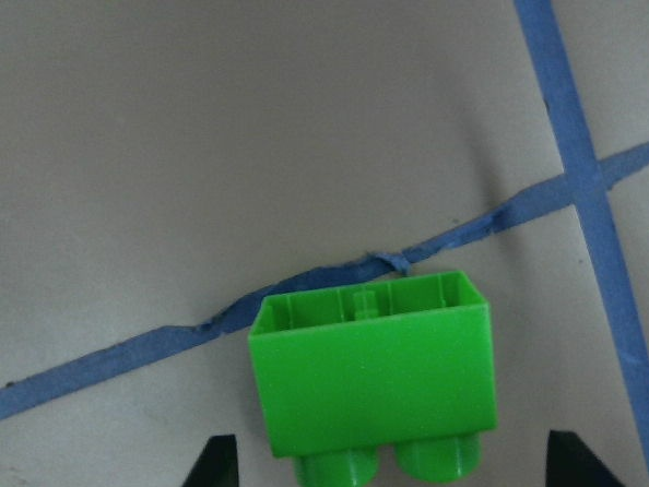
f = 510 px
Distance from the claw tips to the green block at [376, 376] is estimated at 3.9 cm.
